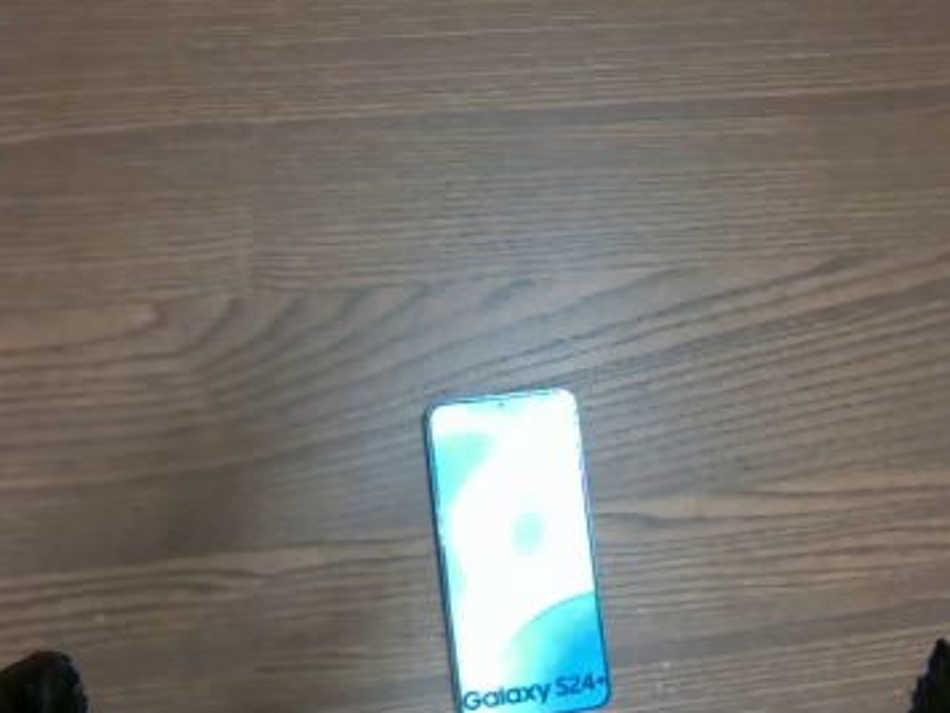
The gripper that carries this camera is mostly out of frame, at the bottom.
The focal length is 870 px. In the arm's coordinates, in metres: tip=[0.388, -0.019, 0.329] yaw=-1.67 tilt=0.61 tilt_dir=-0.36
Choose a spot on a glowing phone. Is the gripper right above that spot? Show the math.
Glowing phone: at (516, 556)
Going straight down, the gripper lands at: (389, 557)
Error right in the image ~ 0.061 m
Error up in the image ~ 0.001 m
Image right, in the arm's axes = (cos(yaw), sin(yaw)) = (cos(-1.67), sin(-1.67)) = (-0.099, -0.995)
Image up, in the arm's axes = (-sin(yaw), cos(yaw)) = (0.995, -0.099)
Move = error right * image right + error up * image up = 0.061 * (-0.099, -0.995) + 0.001 * (0.995, -0.099) = (-0.005, -0.061) m
Target = tip + move = (0.388, -0.019) + (-0.005, -0.061) = (0.383, -0.080) m
Length of the move = sqrt((-0.005)**2 + (-0.061)**2) = 0.061 m
Lined up (within 0.02 m)? 0.061 >= 0.02, so no
